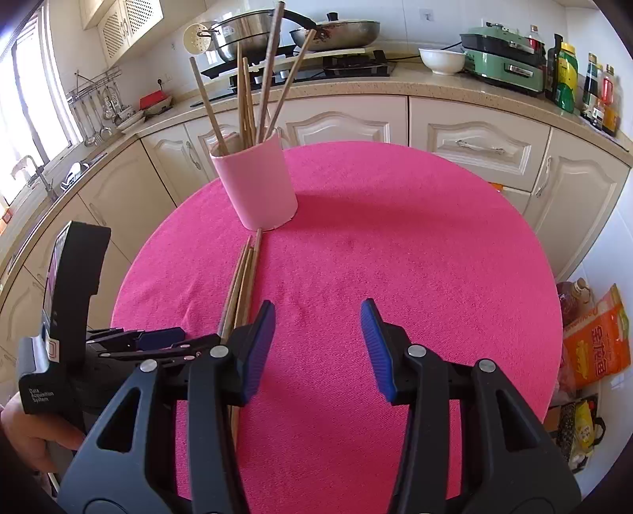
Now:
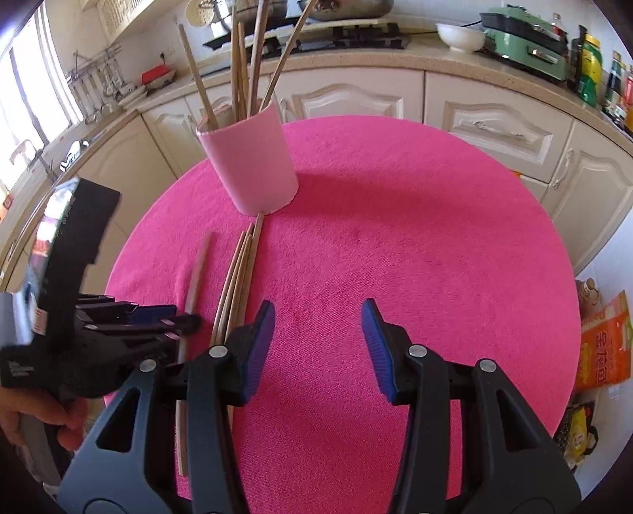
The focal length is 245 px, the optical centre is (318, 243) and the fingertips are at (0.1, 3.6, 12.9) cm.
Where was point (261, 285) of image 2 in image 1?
[264, 290]
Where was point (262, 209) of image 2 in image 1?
[264, 225]
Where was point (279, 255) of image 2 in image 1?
[284, 262]
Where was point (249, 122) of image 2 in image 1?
[257, 149]
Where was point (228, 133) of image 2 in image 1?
[238, 158]
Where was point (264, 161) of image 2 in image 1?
[268, 182]
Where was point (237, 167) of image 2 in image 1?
[246, 187]
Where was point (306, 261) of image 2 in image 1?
[307, 266]
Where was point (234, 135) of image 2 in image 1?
[243, 159]
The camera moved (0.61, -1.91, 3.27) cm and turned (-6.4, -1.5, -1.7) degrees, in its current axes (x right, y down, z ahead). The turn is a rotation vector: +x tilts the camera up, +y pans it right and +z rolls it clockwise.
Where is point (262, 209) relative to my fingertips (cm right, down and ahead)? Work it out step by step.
Match in image 1: (264, 225)
Lens distortion: small
With the camera's turn undone = (264, 225) rotated by (6.4, 1.5, 1.7) degrees = (271, 196)
Disparity in y = 196 − 209 = -13 px
Pixels from centre = 196 − 243 = -47 px
Depth = (focal length × move down − pixels from centre × move ahead) ÷ disparity = (245 × (-1.91) − (-47) × 3.27) ÷ (-13) = (-467.95 − (-153.69)) ÷ (-13) = -314.26 ÷ (-13) = 24.2 cm
Right of the camera ≈ -5.7 cm
Down from the camera ≈ -3.5 cm
Offset = (right, down, depth) − fingertips = (-5.7, -3.5, 24.2) − (0.1, 3.6, 12.9) = (-5.8, -7.1, 11.3) cm
Between the fingers? no
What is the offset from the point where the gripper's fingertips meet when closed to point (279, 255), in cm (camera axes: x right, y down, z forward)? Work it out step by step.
Match in image 1: (284, 262)
Lens distortion: small
With the camera's turn undone = (284, 262) rotated by (6.4, 1.5, 1.7) degrees = (290, 234)
Disparity in y = 234 − 255 = -21 px
Pixels from centre = 234 − 243 = -9 px
Depth = (focal length × move down − pixels from centre × move ahead) ÷ disparity = (245 × (-1.91) − (-9) × 3.27) ÷ (-21) = (-467.95 − (-29.43)) ÷ (-21) = -438.52 ÷ (-21) = 20.9 cm
Right of the camera = (x − centre x) × depth ÷ focal length = (279 − 318) × 20.9 ÷ 245 = -3.3 cm
Down from the camera = (y − centre y) × depth ÷ focal length = (255 − 243) × 20.9 ÷ 245 = 1.0 cm
Offset = (right, down, depth) − fingertips = (-3.3, 1.0, 20.9) − (0.1, 3.6, 12.9) = (-3.4, -2.6, 8.0) cm
Between the fingers? no
